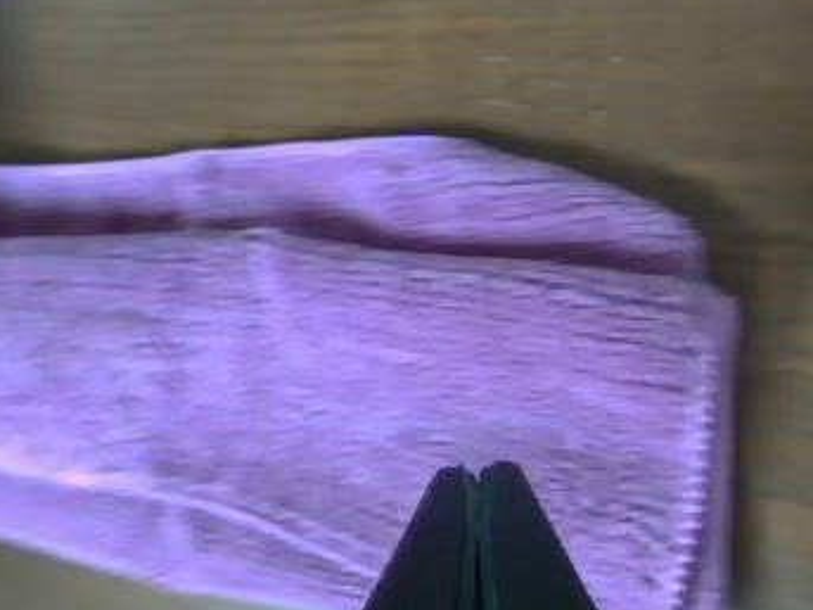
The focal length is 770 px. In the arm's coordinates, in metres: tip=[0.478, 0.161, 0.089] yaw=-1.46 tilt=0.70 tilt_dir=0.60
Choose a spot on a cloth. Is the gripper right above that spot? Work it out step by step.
Cloth: at (264, 366)
Where the gripper would land: (598, 466)
Error right in the picture ~ -0.085 m
Error up in the picture ~ 0.021 m
Picture right, in the arm's axes = (cos(yaw), sin(yaw)) = (cos(-1.46), sin(-1.46)) = (0.111, -0.994)
Picture up, in the arm's axes = (-sin(yaw), cos(yaw)) = (0.994, 0.111)
Move = error right * picture right + error up * picture up = -0.085 * (0.111, -0.994) + 0.021 * (0.994, 0.111) = (0.011, 0.087) m
New position = tip + move = (0.478, 0.161) + (0.011, 0.087) = (0.489, 0.248) m
Distance to move = sqrt(0.011**2 + 0.087**2) = 0.088 m
Lined up (within 0.02 m)? 0.088 >= 0.02, so no
